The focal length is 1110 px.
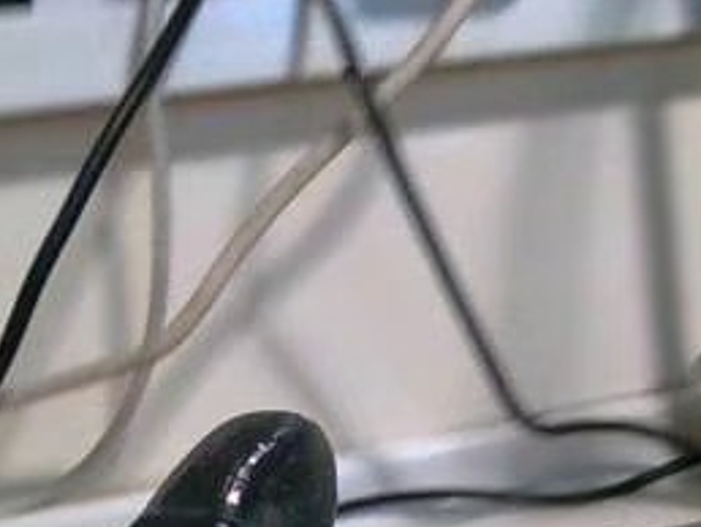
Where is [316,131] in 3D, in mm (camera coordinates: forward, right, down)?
(467, -13, -53)

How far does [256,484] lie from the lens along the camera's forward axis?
0.086m

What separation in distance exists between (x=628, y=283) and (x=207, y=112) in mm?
208

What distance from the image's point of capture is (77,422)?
1.547 ft

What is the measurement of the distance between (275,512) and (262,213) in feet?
1.103

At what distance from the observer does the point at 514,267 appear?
501mm

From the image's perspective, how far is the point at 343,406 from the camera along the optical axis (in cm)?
49.7

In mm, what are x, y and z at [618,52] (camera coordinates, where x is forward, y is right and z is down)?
(484, 117, -90)

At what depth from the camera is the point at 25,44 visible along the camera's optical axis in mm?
424

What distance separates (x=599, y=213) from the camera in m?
0.505

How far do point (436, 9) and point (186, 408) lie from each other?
19.7 centimetres

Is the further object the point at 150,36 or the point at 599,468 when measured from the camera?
the point at 599,468

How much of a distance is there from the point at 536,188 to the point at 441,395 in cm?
10.3

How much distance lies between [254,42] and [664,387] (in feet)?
0.832

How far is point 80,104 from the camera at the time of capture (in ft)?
1.414

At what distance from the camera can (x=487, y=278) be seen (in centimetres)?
49.9

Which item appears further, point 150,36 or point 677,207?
point 677,207

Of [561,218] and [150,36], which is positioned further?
[561,218]

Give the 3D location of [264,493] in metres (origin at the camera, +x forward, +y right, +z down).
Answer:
(0.085, -0.007, 0.018)

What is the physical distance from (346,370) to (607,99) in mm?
168

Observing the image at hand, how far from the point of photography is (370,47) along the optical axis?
44.1 cm
